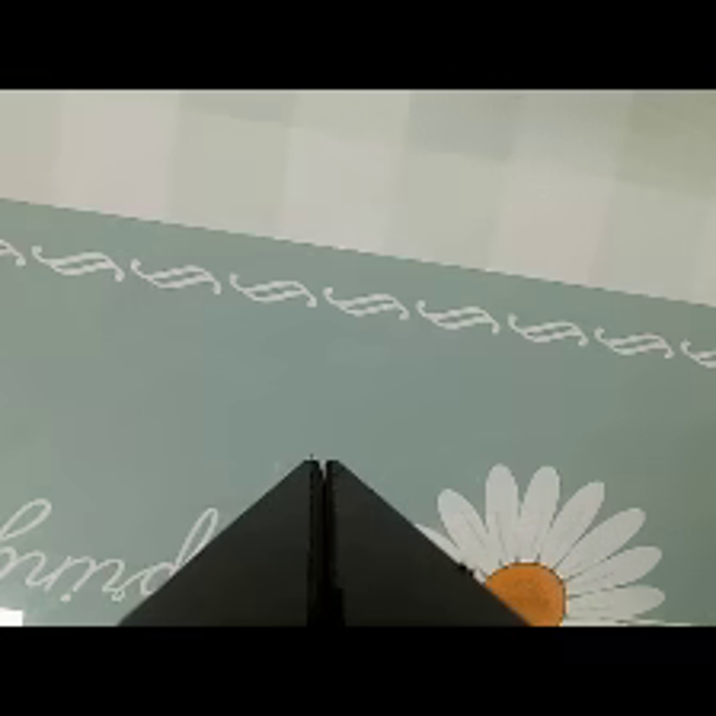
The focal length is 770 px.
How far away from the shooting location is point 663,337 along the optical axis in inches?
11.70

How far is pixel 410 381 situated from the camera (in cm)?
29.4

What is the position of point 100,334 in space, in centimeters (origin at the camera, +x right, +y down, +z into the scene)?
(-8.5, -1.3, 28.1)

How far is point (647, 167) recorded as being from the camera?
0.282m

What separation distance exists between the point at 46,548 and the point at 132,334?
92mm

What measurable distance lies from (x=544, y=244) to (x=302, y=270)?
91 mm

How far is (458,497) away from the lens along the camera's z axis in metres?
0.306

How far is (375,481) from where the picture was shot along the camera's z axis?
302mm

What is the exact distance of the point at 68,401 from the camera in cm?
28.5

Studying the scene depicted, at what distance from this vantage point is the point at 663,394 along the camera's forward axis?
30.2 cm

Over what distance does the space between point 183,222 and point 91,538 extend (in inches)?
5.01

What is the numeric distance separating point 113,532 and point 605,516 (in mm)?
196

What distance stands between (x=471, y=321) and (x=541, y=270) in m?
0.032

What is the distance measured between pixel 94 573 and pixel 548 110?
245 mm

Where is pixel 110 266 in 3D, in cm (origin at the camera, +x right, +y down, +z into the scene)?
(-8.0, -3.7, 27.6)

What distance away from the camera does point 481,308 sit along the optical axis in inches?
11.40

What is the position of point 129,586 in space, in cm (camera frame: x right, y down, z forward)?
(-8.1, 8.5, 30.3)

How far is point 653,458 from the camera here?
1.011 feet
